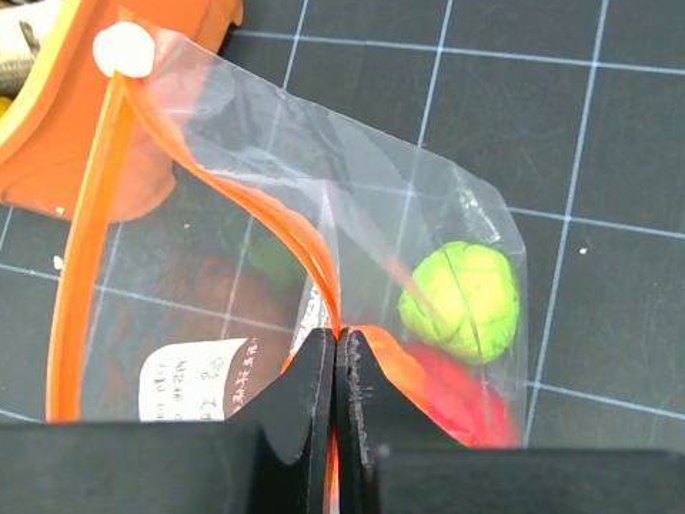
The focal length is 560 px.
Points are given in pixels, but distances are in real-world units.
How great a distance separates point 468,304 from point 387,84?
0.580 ft

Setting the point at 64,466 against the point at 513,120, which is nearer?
the point at 64,466

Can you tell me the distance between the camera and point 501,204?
370 mm

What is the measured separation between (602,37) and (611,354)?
0.695 feet

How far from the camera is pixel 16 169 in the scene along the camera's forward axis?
288 mm

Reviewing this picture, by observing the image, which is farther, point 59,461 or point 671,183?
point 671,183

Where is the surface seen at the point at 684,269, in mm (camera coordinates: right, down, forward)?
(210, 7, 340)

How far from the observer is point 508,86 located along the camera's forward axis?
0.386 metres

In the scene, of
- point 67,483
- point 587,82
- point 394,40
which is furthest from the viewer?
point 394,40

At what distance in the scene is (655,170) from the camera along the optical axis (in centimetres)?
35.5

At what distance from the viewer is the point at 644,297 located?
1.121 feet

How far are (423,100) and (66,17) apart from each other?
229 mm

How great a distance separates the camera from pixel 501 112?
38.4 cm

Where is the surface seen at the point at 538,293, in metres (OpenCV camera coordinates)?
(0.125, 0.023, 0.356)

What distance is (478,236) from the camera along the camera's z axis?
35.3cm

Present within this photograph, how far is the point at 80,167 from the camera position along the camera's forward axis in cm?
32.3

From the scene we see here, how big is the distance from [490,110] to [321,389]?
0.329 metres

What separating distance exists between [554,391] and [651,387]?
0.056m

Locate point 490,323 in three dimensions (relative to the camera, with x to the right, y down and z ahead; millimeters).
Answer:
(87, 39, 329)

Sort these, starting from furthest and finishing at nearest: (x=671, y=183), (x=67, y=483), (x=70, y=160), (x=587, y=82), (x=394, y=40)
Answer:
(x=394, y=40), (x=587, y=82), (x=671, y=183), (x=70, y=160), (x=67, y=483)

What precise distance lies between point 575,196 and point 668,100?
3.39 inches

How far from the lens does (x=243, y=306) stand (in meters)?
0.403

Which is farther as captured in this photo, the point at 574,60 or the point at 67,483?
the point at 574,60
